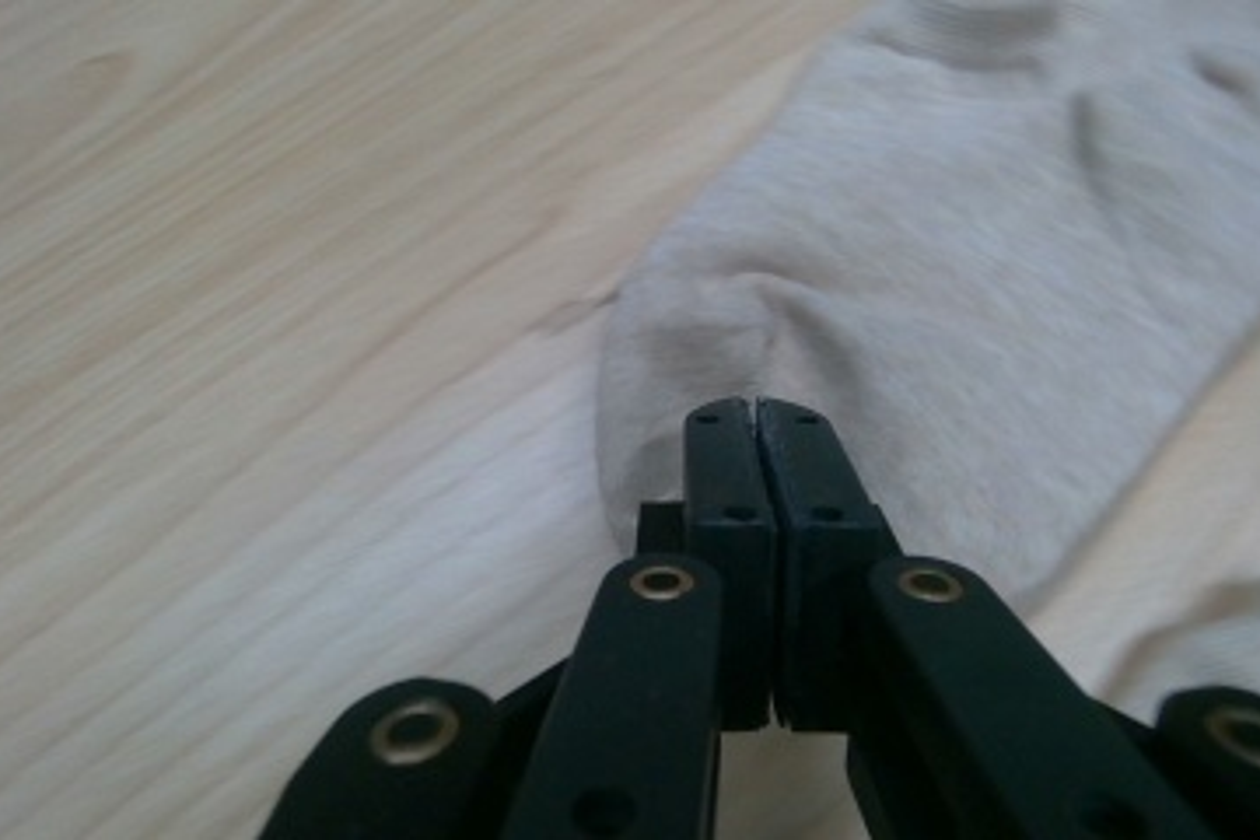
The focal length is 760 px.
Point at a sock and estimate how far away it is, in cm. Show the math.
Pixel: (978, 267)
Opposite edges: (794, 92), (1182, 415)
Size in pixels = √((1182 - 794)² + (415 - 92)²) = 505 px
Real size ≈ 8.7 cm
Distance from the camera = focal length · real size / size in pixels = 760 · 8.7 / 505 = 13.1 cm
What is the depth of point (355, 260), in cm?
13.6
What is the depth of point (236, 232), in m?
0.14
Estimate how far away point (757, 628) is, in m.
0.08
